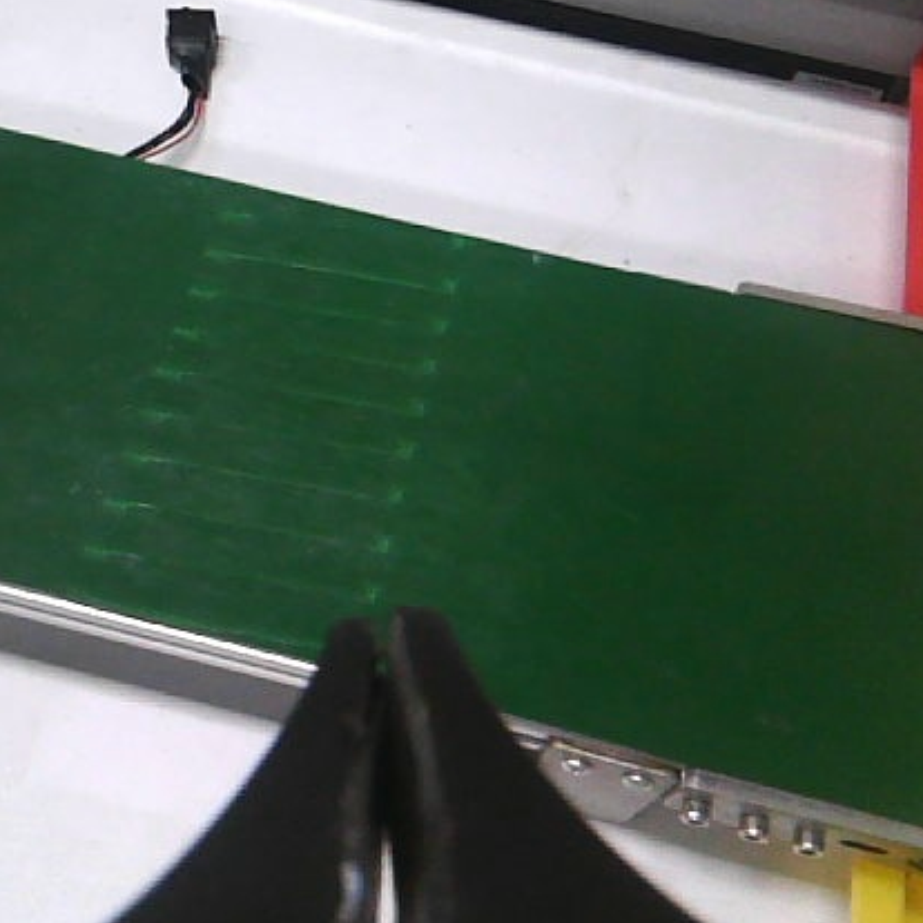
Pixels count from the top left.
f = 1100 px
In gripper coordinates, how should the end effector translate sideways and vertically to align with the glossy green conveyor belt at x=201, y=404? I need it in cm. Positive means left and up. (5.7, -4.2)
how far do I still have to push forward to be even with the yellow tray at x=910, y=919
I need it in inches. 6.0
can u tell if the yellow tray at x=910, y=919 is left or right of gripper right
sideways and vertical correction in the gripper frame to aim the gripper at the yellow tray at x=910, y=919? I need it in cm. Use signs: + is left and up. (-15.1, -18.4)
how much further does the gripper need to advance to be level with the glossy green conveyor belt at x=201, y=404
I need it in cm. 20.1
